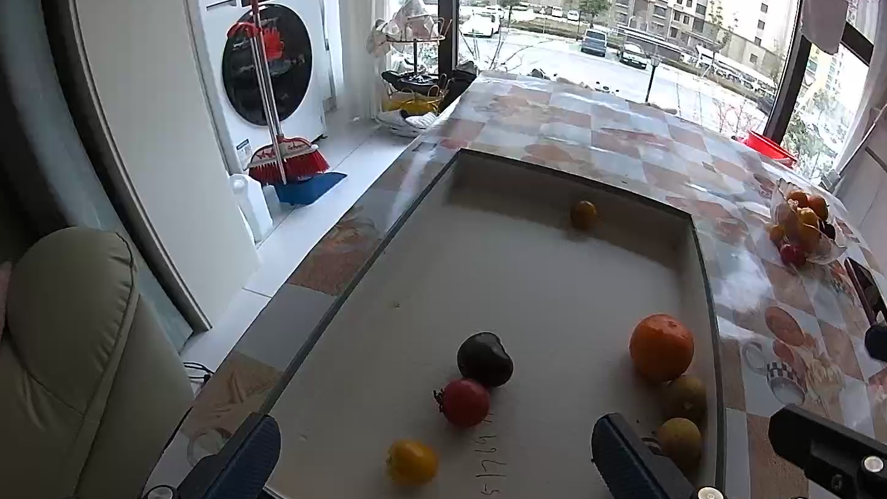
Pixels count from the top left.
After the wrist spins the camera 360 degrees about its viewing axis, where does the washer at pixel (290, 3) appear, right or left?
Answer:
left
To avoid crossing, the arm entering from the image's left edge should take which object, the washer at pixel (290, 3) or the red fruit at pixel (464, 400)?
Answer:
the washer
